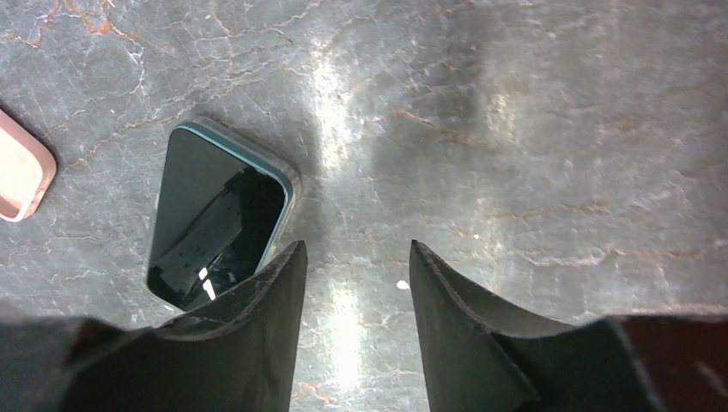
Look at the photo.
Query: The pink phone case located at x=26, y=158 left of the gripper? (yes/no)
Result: Yes.
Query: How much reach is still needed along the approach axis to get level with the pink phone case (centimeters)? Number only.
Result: 9.9
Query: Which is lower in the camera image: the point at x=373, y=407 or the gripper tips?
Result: The point at x=373, y=407.
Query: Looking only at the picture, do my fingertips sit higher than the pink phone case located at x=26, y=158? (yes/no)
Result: No.
